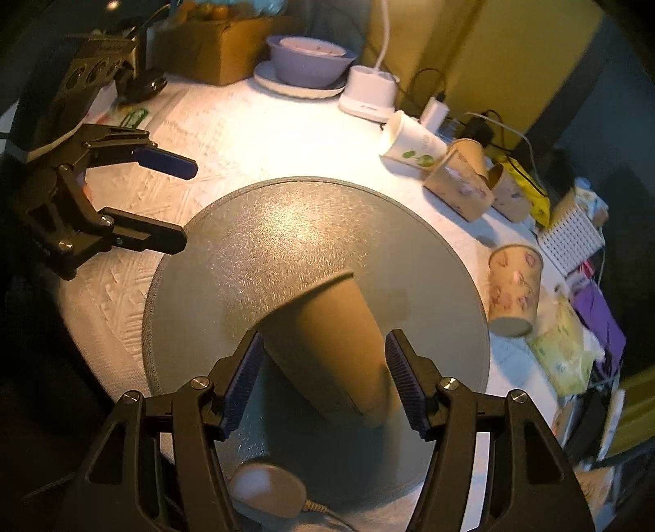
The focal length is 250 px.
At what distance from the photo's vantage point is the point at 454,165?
26.0 centimetres

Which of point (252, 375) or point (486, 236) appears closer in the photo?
point (252, 375)

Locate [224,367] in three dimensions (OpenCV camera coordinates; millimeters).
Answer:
(-38, 37, 84)

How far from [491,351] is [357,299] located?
0.19 m

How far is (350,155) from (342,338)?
0.27 m

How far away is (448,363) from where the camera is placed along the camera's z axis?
0.637 feet

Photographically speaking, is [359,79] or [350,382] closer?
[350,382]

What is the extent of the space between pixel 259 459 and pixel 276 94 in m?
0.49

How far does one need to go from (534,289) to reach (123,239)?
0.33 m

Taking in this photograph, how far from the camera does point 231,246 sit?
0.21 meters

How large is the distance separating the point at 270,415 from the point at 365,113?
17.25 inches

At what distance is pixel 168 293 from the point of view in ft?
0.57

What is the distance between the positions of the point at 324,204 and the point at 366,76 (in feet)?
0.96

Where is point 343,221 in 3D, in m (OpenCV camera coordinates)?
(0.018, -0.046, 0.247)

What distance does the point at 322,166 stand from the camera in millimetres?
287

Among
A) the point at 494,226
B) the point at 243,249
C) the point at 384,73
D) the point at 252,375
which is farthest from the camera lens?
the point at 384,73

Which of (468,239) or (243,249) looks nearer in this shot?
(243,249)

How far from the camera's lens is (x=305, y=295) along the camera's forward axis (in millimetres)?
118

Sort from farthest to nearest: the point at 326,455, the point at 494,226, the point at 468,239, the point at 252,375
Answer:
the point at 494,226, the point at 468,239, the point at 326,455, the point at 252,375

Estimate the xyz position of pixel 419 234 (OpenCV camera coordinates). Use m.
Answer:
(0.104, -0.036, 0.262)

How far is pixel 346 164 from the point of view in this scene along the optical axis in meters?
0.30

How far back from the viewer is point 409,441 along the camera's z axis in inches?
6.08

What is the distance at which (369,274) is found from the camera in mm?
223
